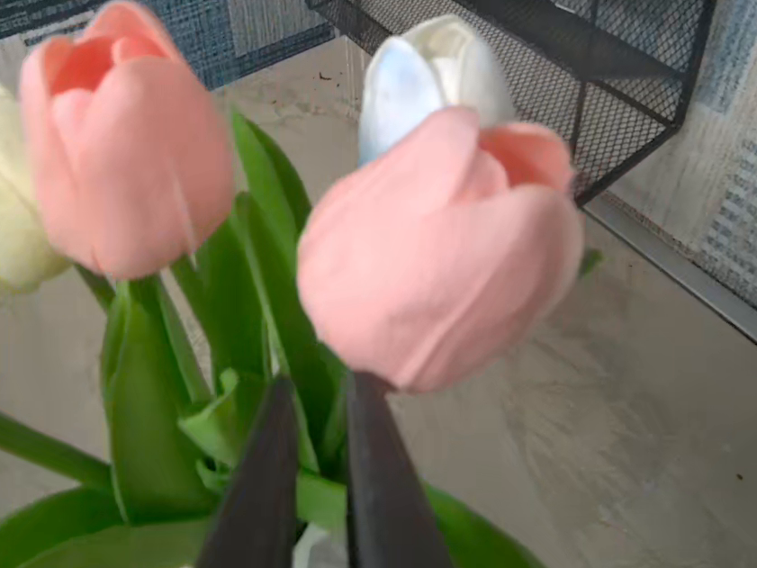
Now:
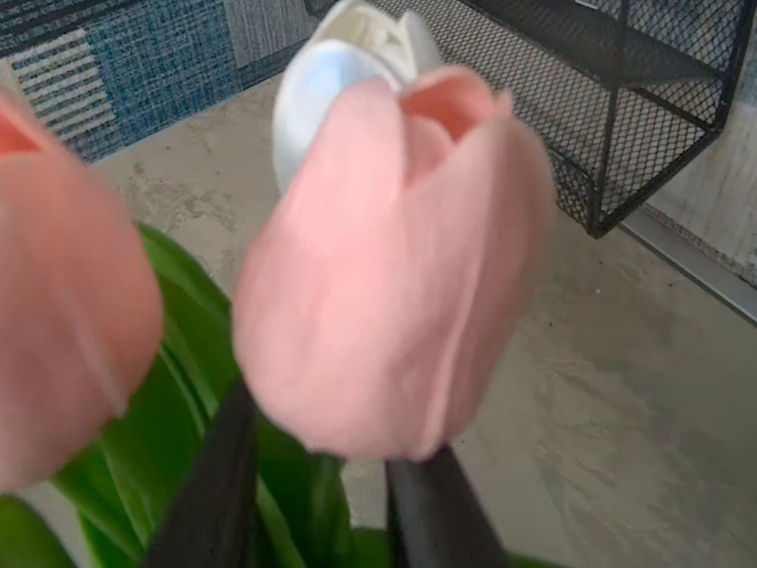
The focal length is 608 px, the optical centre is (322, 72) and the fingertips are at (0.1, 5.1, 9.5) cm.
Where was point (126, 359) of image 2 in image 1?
[199, 216]
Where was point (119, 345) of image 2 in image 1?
[195, 204]
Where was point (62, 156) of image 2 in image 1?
[177, 67]
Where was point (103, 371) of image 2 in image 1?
[185, 215]
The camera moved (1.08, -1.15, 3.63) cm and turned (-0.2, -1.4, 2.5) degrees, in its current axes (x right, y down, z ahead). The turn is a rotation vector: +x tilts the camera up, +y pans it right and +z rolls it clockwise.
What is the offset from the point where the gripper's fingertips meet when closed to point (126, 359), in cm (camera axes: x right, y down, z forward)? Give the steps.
Match in image 1: (199, 216)
Lens distortion: small
Corrected for the turn = (199, 216) rotated by (0.2, 1.4, -2.5) degrees = (221, 218)
Shift in y = 218 - 359 = -141 px
Pixels from centre = 218 - 72 = 146 px
Depth = (focal length * move down - pixels from centre * move ahead) / shift = (608 * (-1.15) - 146 * 3.63) / (-141) = (-699.2 - 529.98) / (-141) = -1229.18 / (-141) = 8.7 cm
Right of the camera: about -2.8 cm
Down from the camera: about 3.8 cm
Offset = (right, down, depth) - fingertips = (-2.8, 3.8, 8.7) - (0.1, 5.1, 9.5) = (-2.9, -1.3, -0.8) cm
If I closed now, would that point be between the fingertips? maybe
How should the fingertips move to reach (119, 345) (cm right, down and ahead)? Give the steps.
Match in image 1: (195, 204)
Lens distortion: small
Corrected for the turn = (195, 204) rotated by (0.2, 1.4, -2.5) degrees = (216, 206)
Shift in y = 206 - 345 = -139 px
Pixels from centre = 206 - 72 = 134 px
Depth = (focal length * move down - pixels from centre * move ahead) / shift = (608 * (-1.15) - 134 * 3.63) / (-139) = (-699.2 - 486.42) / (-139) = -1185.62 / (-139) = 8.5 cm
Right of the camera: about -2.8 cm
Down from the camera: about 3.6 cm
Offset = (right, down, depth) - fingertips = (-2.8, 3.6, 8.5) - (0.1, 5.1, 9.5) = (-2.9, -1.5, -1.0) cm
If I closed now, would that point be between the fingertips? maybe
